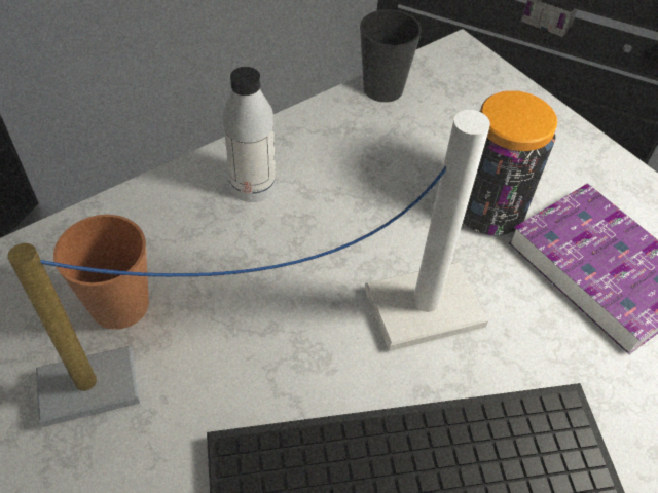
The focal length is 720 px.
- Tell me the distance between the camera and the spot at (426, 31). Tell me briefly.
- 2160 mm or so.
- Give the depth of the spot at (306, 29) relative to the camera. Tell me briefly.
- About 2603 mm from the camera.
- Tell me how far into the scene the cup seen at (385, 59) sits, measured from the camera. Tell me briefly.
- About 886 mm from the camera.
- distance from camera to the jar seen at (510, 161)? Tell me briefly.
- 718 mm.
